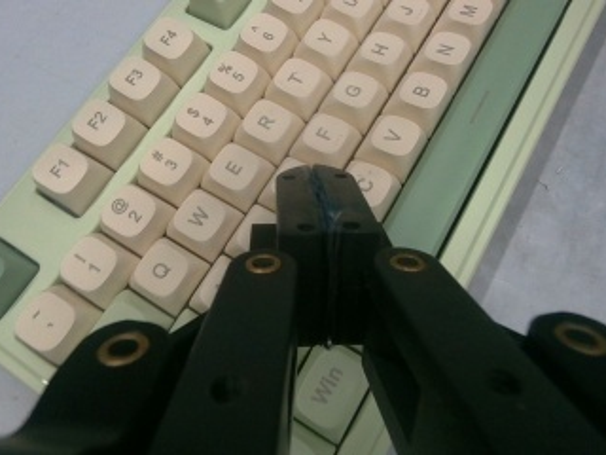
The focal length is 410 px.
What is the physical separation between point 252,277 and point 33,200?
0.327 feet

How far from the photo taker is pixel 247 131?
0.426ft

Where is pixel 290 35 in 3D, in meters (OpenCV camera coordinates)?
(-0.004, -0.067, 0.142)

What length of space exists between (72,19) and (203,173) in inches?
5.54

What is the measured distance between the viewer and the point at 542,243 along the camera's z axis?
0.463ft

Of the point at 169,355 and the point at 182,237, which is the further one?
the point at 182,237

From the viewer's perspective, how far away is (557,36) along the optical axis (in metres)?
0.144

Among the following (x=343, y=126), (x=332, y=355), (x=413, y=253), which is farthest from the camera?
(x=343, y=126)

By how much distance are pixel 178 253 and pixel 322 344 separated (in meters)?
0.053

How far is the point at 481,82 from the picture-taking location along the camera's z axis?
0.133 metres

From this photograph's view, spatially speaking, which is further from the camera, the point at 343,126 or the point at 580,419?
the point at 343,126

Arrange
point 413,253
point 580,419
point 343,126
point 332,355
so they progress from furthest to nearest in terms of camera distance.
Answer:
point 343,126 > point 332,355 > point 413,253 > point 580,419

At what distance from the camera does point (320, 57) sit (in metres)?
0.139

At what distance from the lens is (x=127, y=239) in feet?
0.391

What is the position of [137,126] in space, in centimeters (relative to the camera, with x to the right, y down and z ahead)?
(-5.5, -3.3, 13.4)

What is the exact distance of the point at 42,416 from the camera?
4.9 centimetres

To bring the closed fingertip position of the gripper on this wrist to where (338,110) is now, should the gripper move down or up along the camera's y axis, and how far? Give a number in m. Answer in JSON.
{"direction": "up", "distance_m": 0.033}

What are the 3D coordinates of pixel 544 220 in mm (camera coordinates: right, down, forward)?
(83, -2, 144)

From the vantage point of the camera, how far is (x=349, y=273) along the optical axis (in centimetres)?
8.5

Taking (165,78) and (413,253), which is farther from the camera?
(165,78)

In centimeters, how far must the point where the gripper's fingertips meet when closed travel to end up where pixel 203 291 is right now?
3.7

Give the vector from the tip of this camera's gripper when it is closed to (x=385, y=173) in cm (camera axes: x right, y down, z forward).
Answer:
(2.3, -1.1, 1.4)

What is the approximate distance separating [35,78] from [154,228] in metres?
0.129

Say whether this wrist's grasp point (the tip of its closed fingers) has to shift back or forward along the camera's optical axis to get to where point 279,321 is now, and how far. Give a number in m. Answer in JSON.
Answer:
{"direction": "back", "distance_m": 0.045}

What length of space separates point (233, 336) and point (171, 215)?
0.075 m

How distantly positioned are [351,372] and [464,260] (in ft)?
0.155

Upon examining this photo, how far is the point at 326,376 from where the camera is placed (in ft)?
0.346
